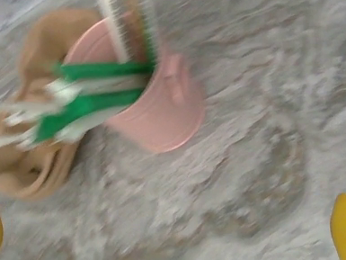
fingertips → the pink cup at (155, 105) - 188 millimetres.
